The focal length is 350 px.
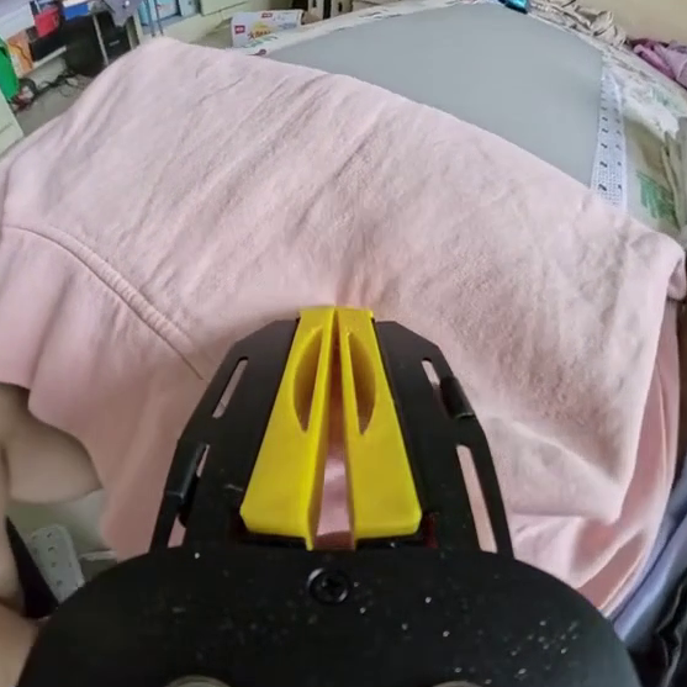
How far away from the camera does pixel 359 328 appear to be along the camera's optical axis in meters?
0.11

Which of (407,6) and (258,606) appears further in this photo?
(407,6)

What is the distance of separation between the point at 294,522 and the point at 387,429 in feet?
0.10

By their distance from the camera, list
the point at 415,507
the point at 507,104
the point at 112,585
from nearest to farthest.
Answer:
the point at 112,585 < the point at 415,507 < the point at 507,104

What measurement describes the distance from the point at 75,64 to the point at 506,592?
2299 millimetres

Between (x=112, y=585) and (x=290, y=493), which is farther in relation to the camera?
(x=290, y=493)

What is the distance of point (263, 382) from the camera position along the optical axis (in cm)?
8.7

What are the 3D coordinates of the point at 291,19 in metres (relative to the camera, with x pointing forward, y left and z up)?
(1.192, 0.243, 1.541)

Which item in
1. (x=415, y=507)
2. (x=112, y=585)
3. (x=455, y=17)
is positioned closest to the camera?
(x=112, y=585)

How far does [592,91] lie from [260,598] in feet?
2.48

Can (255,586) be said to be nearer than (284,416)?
Yes

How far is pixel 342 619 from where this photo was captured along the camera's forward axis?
42 millimetres

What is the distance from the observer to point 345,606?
44mm

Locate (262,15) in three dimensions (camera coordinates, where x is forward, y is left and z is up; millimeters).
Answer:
(1175, 390, 1573)

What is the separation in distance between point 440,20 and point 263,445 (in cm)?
82.4

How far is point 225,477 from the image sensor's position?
0.218 ft

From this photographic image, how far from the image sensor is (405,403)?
8.3cm

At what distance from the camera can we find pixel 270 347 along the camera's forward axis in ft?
0.32

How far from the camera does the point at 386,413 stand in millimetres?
81

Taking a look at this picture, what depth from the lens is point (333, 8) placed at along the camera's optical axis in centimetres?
121.7

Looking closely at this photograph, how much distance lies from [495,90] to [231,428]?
1.464 feet

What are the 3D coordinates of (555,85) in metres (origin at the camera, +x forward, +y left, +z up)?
(0.390, -0.340, 0.396)
